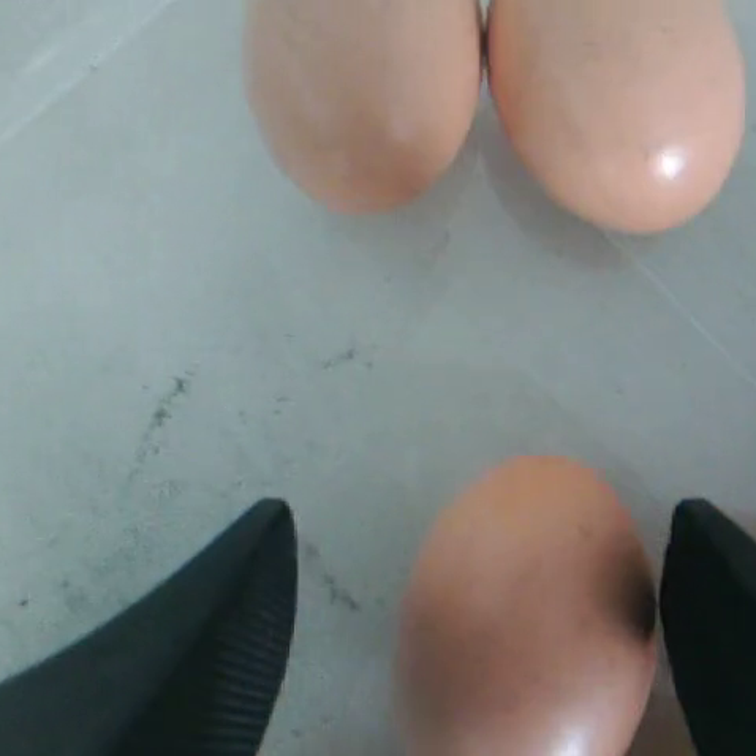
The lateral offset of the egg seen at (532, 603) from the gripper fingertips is 6 mm to the right.
